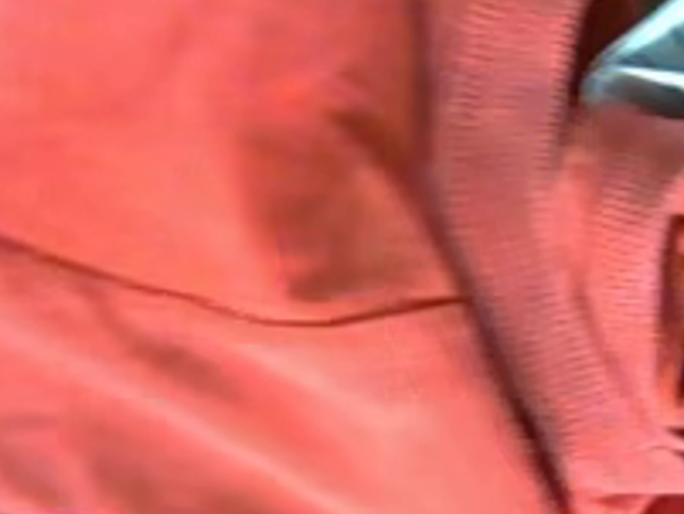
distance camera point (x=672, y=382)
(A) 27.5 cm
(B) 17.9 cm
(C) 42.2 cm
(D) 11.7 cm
(B) 17.9 cm
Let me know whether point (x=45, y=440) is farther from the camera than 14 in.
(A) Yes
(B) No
(B) No
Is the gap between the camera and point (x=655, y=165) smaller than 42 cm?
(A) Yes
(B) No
(A) Yes
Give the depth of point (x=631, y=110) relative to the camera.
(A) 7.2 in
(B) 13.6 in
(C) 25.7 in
(A) 7.2 in
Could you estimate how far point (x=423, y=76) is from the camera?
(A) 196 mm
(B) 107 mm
(A) 196 mm
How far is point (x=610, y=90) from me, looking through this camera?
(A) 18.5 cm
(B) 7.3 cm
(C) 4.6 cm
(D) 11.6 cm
(A) 18.5 cm
